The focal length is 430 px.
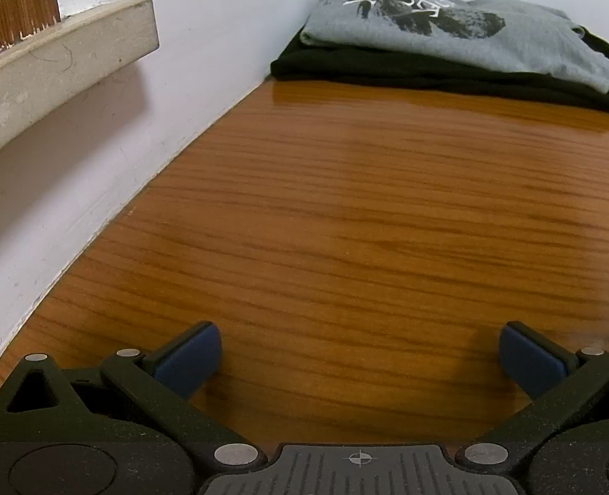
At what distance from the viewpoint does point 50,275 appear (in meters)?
0.181

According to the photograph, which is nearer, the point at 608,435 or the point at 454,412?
the point at 608,435

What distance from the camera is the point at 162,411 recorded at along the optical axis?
2.95 inches

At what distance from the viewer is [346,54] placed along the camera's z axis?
0.368 metres

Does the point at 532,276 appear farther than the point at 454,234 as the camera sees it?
No

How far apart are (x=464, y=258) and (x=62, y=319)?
0.183 meters

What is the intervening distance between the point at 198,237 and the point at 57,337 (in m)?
0.086

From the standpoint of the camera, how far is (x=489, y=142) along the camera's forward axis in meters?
0.263

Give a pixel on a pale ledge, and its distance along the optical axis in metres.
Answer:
[21, 76], 0.111 metres

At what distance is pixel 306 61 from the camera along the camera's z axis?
36.3 cm

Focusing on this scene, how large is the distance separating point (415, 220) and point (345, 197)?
0.131 ft

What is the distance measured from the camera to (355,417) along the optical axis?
0.132m

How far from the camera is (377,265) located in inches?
7.34

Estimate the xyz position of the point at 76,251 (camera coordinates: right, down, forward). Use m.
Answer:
(-0.117, 0.004, 0.197)

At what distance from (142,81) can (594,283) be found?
0.259m

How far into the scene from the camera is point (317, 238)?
203mm

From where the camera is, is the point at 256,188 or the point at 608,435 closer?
the point at 608,435

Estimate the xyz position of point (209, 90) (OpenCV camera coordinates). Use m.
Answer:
(-0.072, -0.112, 0.294)
